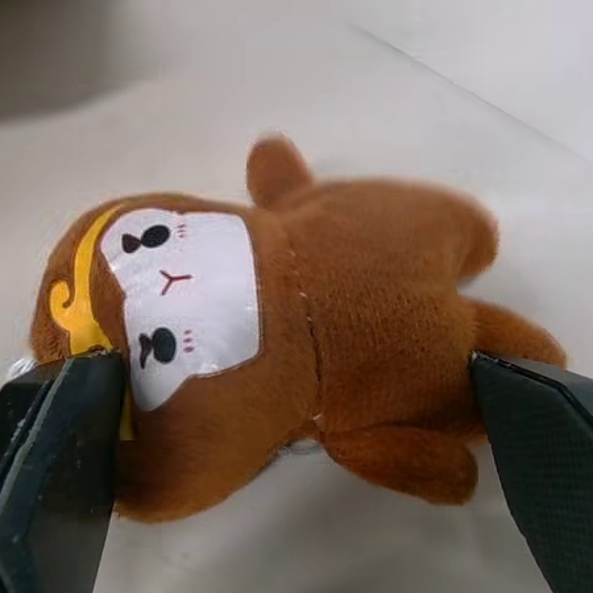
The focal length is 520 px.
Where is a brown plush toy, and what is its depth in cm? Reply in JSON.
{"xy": [324, 330], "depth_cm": 9.2}
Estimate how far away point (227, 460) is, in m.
0.09
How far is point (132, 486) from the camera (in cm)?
9.1
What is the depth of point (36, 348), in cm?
11.1
